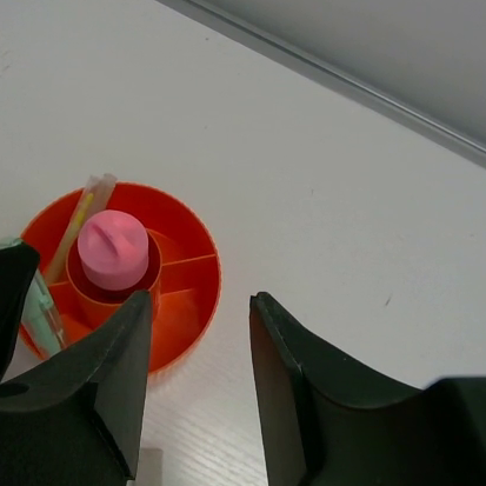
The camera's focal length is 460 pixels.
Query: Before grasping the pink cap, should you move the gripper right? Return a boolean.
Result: False
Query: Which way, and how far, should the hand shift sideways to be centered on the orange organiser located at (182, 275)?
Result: Left 0.6 inches.
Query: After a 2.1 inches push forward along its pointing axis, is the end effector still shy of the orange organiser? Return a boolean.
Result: True
